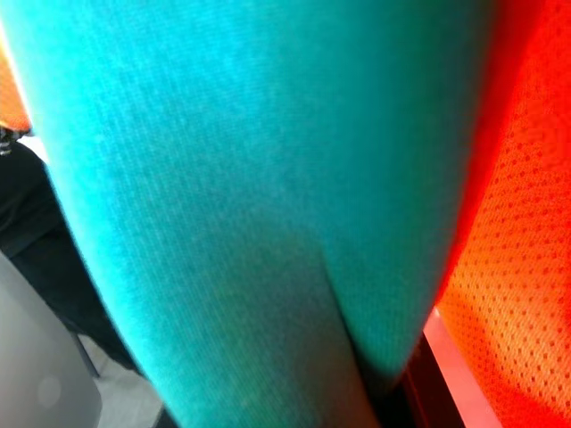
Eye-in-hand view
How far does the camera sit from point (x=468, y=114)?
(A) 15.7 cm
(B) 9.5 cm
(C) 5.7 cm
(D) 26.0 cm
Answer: (C)
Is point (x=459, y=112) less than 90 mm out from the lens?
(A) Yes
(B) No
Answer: (A)
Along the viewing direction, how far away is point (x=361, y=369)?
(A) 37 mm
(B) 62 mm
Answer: (B)
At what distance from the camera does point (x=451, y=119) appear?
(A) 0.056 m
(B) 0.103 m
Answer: (A)
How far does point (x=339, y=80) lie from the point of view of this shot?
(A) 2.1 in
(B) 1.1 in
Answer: (A)
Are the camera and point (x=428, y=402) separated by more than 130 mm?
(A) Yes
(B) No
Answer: (B)
